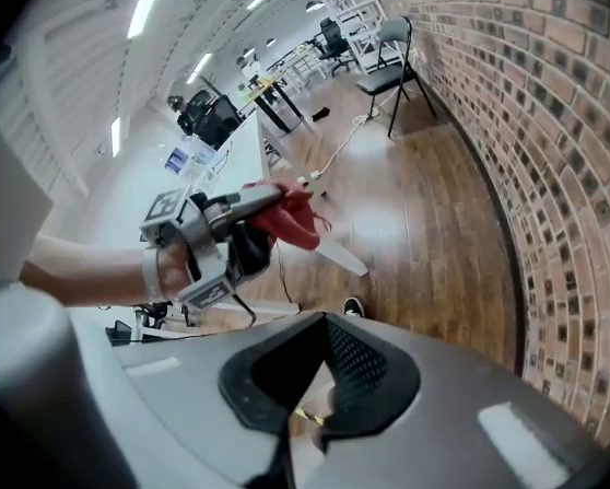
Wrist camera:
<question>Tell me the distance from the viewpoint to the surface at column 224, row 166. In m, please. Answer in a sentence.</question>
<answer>The z-distance from the camera to the surface at column 224, row 166 is 0.526 metres.</answer>
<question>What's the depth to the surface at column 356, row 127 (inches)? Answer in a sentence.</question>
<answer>The surface at column 356, row 127 lies at roughly 52.7 inches from the camera.</answer>
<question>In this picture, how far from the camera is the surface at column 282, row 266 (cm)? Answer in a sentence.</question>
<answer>Along the camera's viewing axis, the surface at column 282, row 266 is 128.9 centimetres out.</answer>
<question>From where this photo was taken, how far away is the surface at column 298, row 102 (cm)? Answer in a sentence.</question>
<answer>The camera sees the surface at column 298, row 102 at a depth of 270.1 centimetres.</answer>
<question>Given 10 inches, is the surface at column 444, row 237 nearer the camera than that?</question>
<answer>No.</answer>
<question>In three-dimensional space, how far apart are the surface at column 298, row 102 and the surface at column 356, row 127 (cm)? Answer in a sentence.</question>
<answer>The estimated distance from the surface at column 356, row 127 to the surface at column 298, row 102 is 230.6 centimetres.</answer>
